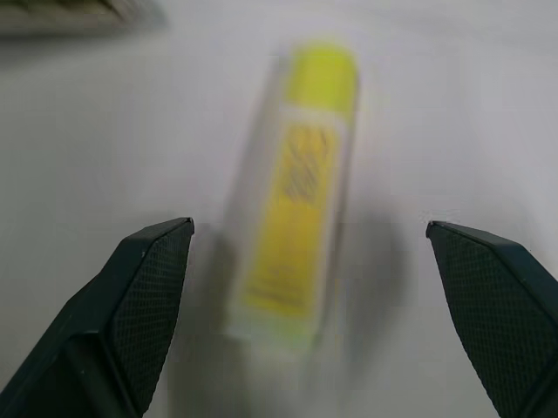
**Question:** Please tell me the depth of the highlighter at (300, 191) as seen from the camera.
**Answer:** 113 mm.

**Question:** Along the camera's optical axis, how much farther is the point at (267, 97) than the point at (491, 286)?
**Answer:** 60 mm.

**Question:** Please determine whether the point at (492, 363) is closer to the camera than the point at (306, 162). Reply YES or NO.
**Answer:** YES.

